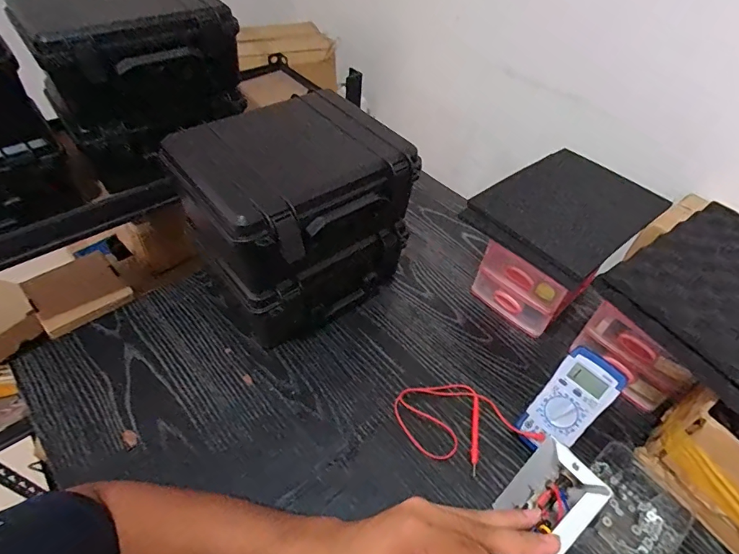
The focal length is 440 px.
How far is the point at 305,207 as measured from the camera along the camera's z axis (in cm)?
48.0

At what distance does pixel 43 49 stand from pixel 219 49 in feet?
0.74

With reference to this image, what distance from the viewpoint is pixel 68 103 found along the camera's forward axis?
75.1 centimetres

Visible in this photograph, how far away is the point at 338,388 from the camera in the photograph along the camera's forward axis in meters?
0.59

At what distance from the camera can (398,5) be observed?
1604 millimetres

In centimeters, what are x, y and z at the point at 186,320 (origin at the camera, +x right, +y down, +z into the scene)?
(-27.1, 6.5, 64.9)

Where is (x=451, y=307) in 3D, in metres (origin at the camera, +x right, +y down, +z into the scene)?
(0.133, 0.049, 0.708)

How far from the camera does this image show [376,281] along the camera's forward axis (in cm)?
67.8

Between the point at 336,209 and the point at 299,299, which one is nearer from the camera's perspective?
the point at 336,209

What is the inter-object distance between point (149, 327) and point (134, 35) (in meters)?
0.40

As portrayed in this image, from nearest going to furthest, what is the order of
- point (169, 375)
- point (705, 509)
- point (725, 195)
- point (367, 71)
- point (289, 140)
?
point (705, 509) → point (169, 375) → point (289, 140) → point (725, 195) → point (367, 71)

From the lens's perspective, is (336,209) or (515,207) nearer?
(336,209)

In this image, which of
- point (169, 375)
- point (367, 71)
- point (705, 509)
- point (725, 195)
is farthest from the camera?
point (367, 71)

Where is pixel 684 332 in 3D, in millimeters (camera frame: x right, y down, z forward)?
(346, 61, 480)

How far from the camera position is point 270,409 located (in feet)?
1.89

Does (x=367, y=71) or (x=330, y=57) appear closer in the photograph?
(x=330, y=57)

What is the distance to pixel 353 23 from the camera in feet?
5.29

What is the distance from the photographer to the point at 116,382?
59.3 cm

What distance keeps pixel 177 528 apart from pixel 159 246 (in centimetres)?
61.3

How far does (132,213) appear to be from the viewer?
0.69 metres

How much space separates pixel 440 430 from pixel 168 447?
33.6cm

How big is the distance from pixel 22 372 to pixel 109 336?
11.1 cm

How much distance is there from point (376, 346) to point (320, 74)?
1053 mm
